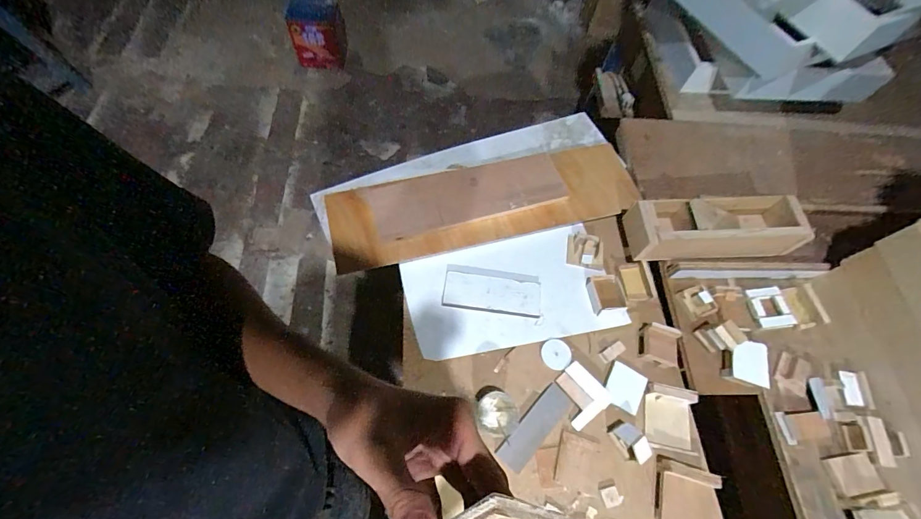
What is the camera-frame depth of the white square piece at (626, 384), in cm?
70.3
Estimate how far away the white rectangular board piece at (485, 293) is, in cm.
75.3
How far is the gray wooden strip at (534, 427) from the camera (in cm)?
67.3
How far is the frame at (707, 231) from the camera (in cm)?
77.7
